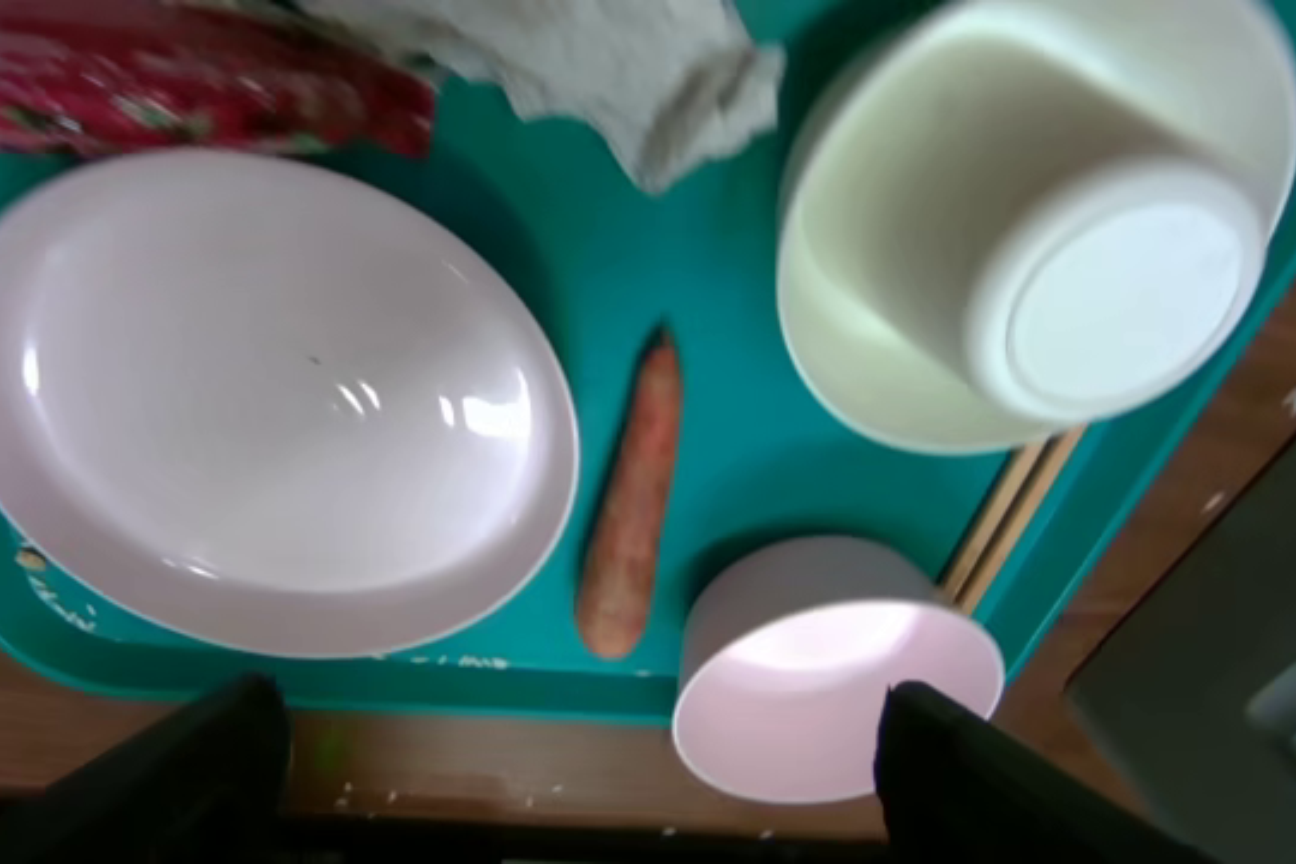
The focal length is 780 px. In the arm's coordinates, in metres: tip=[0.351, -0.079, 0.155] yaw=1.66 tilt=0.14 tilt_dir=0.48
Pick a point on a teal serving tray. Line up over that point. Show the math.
Teal serving tray: pixel (618, 260)
Going straight down, the gripper lands at: (555, 247)
Offset right in the image ≈ 0.019 m
Offset up in the image ≈ -0.005 m
Image right, in the arm's axes = (cos(yaw), sin(yaw)) = (cos(1.66), sin(1.66)) = (-0.089, 0.996)
Image up, in the arm's axes = (-sin(yaw), cos(yaw)) = (-0.996, -0.089)
Move = offset right · image right + offset up · image up = 0.019 · (-0.089, 0.996) + (-0.005) · (-0.996, -0.089) = (0.003, 0.019) m
Goal = tip + move = (0.351, -0.079) + (0.003, 0.019) = (0.354, -0.060) m
Distance to move = √(0.003² + 0.019²) = 0.019 m
Lined up to begin with (within 0.02 m)? 0.019 < 0.02, so yes
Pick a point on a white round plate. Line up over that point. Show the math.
White round plate: pixel (260, 404)
Going straight down, the gripper lands at: (555, 247)
Offset right in the image ≈ -0.095 m
Offset up in the image ≈ -0.050 m
Image right, in the arm's axes = (cos(yaw), sin(yaw)) = (cos(1.66), sin(1.66)) = (-0.089, 0.996)
Image up, in the arm's axes = (-sin(yaw), cos(yaw)) = (-0.996, -0.089)
Move = offset right · image right + offset up · image up = -0.095 · (-0.089, 0.996) + (-0.050) · (-0.996, -0.089) = (0.058, -0.090) m
Goal = tip + move = (0.351, -0.079) + (0.058, -0.090) = (0.409, -0.169) m
Distance to move = √(0.058² + (-0.090)²) = 0.107 m
Lined up to begin with (within 0.02 m)? 0.107 ≥ 0.02, so no
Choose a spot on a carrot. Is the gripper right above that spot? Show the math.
Carrot: pixel (627, 529)
Going straight down, the gripper lands at: (555, 247)
Offset right in the image ≈ 0.023 m
Offset up in the image ≈ -0.090 m
Image right, in the arm's axes = (cos(yaw), sin(yaw)) = (cos(1.66), sin(1.66)) = (-0.089, 0.996)
Image up, in the arm's axes = (-sin(yaw), cos(yaw)) = (-0.996, -0.089)
Move = offset right · image right + offset up · image up = 0.023 · (-0.089, 0.996) + (-0.090) · (-0.996, -0.089) = (0.088, 0.031) m
Goal = tip + move = (0.351, -0.079) + (0.088, 0.031) = (0.439, -0.048) m
Distance to move = √(0.088² + 0.031²) = 0.093 m
Lined up (within 0.02 m)? 0.093 ≥ 0.02, so no
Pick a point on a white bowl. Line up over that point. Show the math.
White bowl: pixel (884, 632)
Going straight down, the gripper lands at: (555, 247)
Offset right in the image ≈ 0.137 m
Offset up in the image ≈ -0.169 m
Image right, in the arm's axes = (cos(yaw), sin(yaw)) = (cos(1.66), sin(1.66)) = (-0.089, 0.996)
Image up, in the arm's axes = (-sin(yaw), cos(yaw)) = (-0.996, -0.089)
Move = offset right · image right + offset up · image up = 0.137 · (-0.089, 0.996) + (-0.169) · (-0.996, -0.089) = (0.156, 0.151) m
Goal = tip + move = (0.351, -0.079) + (0.156, 0.151) = (0.507, 0.072) m
Distance to move = √(0.156² + 0.151²) = 0.217 m
Lined up to begin with (within 0.02 m)? 0.217 ≥ 0.02, so no
